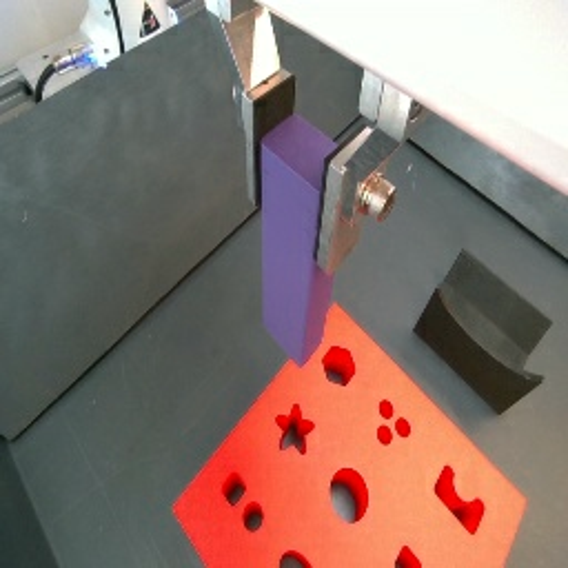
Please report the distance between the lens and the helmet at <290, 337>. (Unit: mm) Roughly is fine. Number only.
Not found.

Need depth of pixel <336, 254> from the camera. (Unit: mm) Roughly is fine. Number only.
136

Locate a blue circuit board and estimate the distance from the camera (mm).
Not in the image.

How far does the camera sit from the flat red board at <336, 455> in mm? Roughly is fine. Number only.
324

